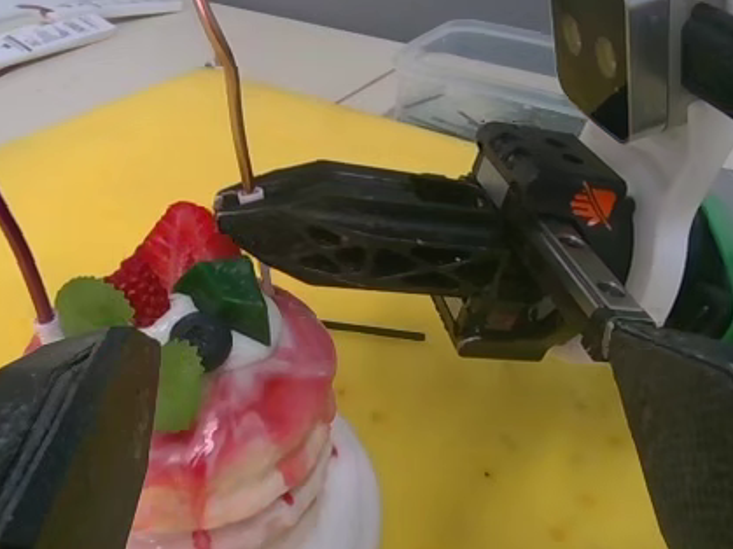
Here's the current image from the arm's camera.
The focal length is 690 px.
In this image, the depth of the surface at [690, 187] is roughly 6.8 in.
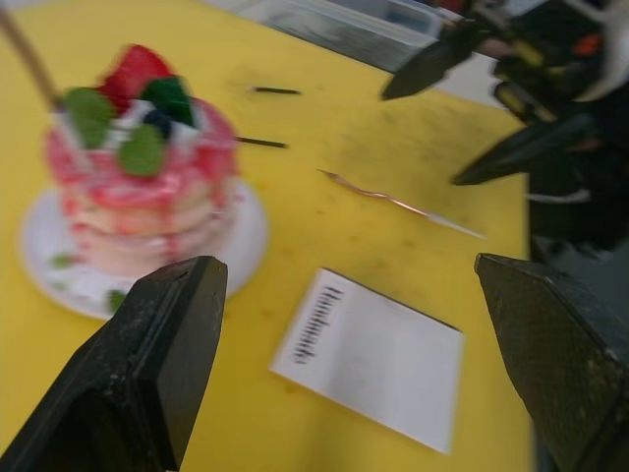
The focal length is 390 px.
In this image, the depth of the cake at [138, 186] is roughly 6.0 in.
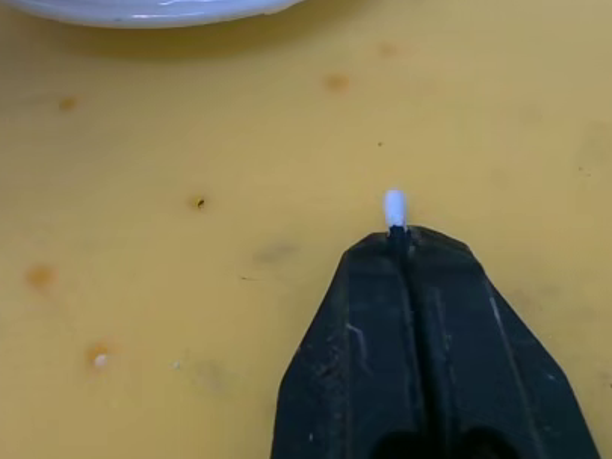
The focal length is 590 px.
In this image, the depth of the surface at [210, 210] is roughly 4.5 in.
